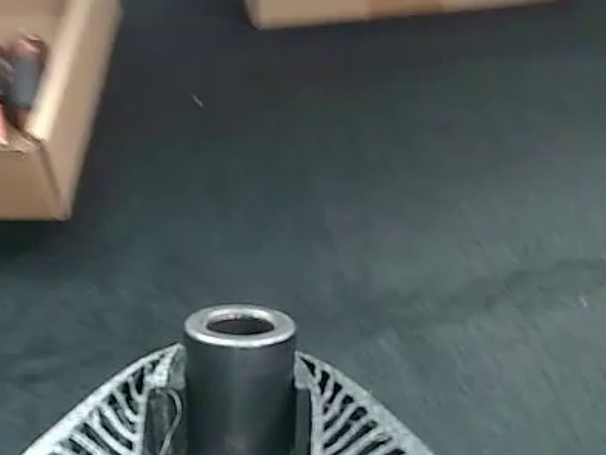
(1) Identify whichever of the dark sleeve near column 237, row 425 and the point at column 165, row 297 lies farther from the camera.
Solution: point at column 165, row 297
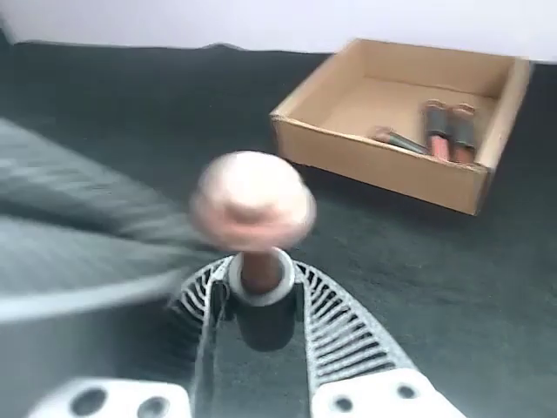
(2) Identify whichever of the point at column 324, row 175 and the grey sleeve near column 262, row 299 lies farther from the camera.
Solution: point at column 324, row 175
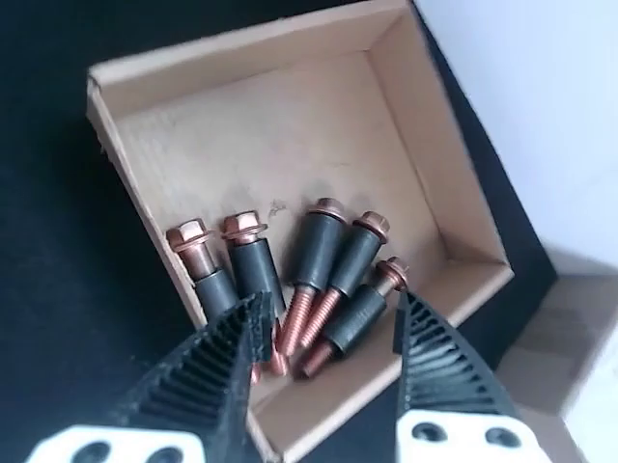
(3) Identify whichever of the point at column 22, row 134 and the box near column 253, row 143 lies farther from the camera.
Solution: box near column 253, row 143
